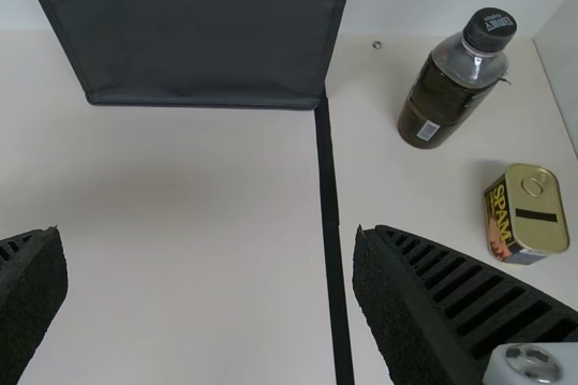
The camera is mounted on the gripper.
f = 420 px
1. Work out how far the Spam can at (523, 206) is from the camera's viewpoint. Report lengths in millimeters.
435
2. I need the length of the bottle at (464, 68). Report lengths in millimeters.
165
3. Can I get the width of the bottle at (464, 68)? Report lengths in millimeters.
71
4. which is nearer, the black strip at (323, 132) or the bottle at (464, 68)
bottle
